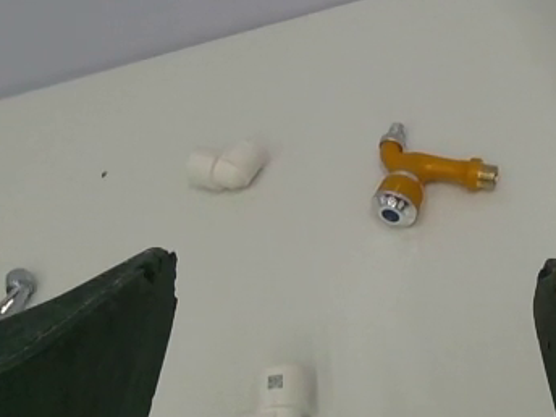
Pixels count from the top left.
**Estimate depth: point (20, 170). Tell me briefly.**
Somewhere near 0.711 m.

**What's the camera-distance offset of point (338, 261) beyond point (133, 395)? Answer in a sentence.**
Depth difference is 0.383 m.

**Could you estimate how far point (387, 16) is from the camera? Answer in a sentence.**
I'd estimate 0.684 m.

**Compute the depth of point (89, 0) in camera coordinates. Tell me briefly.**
Roughly 0.713 m.

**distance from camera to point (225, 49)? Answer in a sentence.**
It's 0.733 m away.

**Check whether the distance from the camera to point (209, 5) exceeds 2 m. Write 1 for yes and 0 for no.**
0

